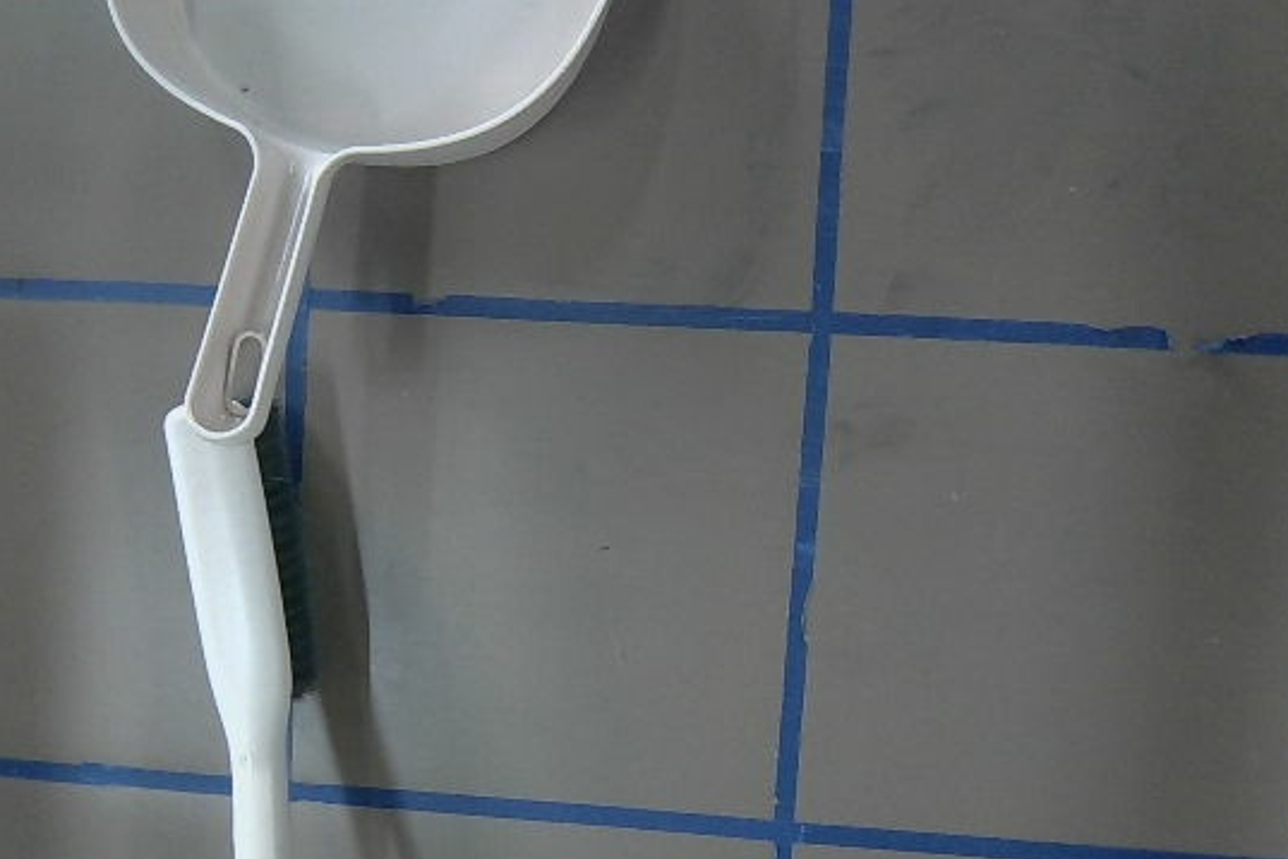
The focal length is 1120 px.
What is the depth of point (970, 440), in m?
0.508
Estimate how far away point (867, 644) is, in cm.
51.8
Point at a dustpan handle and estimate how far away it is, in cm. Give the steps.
Location: (241, 356)
Edge pixels: (218, 438), (294, 150)
Span in pixels = sqrt((294 - 218)^2 + (438 - 150)^2) = 298 px
Actual span: about 12.4 cm
Distance = focal length * actual span / span in pixels = 1120 * 12.4 / 298 = 46.6 cm
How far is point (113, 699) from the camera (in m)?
0.552
